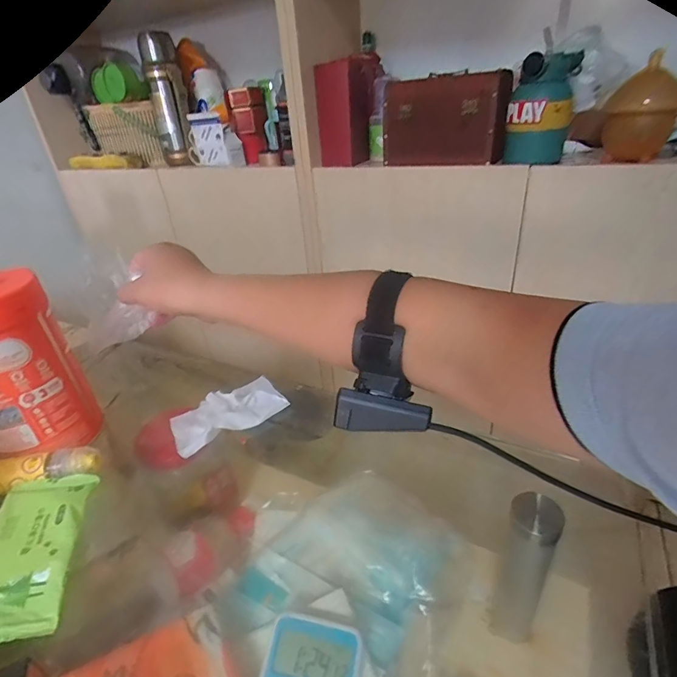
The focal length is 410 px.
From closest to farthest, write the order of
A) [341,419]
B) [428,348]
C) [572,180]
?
[428,348]
[341,419]
[572,180]

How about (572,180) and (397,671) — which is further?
(572,180)

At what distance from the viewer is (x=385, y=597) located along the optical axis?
39.4 centimetres

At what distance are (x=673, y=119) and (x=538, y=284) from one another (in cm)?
32.5

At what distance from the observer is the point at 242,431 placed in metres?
0.422

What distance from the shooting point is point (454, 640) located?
0.398m

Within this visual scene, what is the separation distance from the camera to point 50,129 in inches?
45.06

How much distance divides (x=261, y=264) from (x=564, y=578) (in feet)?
2.912

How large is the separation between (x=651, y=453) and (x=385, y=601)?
0.994 ft

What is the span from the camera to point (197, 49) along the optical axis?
1.067 meters

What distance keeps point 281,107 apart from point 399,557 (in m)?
0.822

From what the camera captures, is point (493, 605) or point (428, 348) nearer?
point (428, 348)

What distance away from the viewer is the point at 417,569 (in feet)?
1.312

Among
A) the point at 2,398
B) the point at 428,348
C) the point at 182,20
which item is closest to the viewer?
the point at 428,348

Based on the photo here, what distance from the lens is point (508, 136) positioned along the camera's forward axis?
705mm

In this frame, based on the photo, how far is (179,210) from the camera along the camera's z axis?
3.498ft

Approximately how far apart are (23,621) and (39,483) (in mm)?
122

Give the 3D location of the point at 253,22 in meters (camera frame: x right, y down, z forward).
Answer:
(-0.225, -0.832, 1.068)

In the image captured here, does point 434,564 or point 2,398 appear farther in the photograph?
point 434,564

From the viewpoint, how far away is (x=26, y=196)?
1.181 metres

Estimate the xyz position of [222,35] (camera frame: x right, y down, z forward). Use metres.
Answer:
(-0.336, -0.879, 1.177)

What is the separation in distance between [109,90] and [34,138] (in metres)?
0.303

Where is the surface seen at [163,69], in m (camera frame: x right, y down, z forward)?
(-0.436, -0.668, 1.007)
